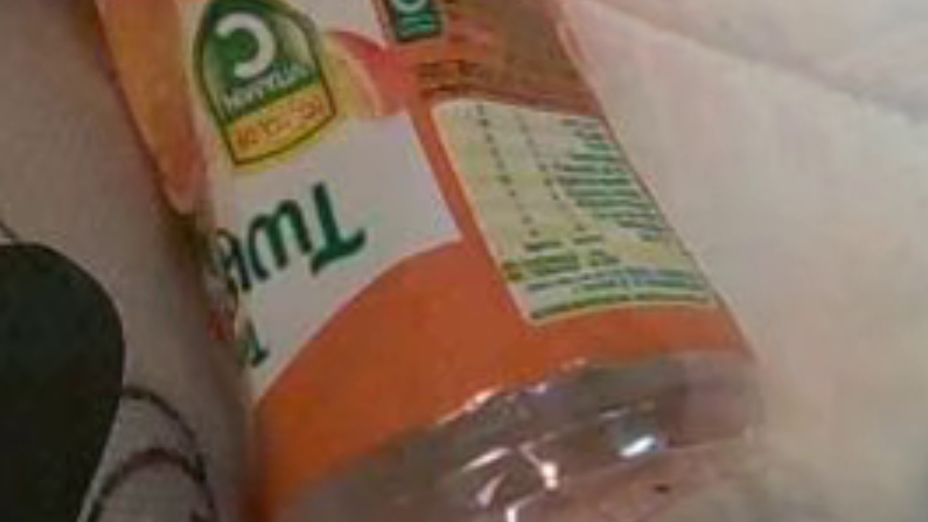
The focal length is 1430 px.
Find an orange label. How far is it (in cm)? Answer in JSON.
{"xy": [397, 229], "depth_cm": 12.8}
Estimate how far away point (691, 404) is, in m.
0.12
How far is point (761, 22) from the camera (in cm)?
17.1
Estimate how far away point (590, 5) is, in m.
0.18
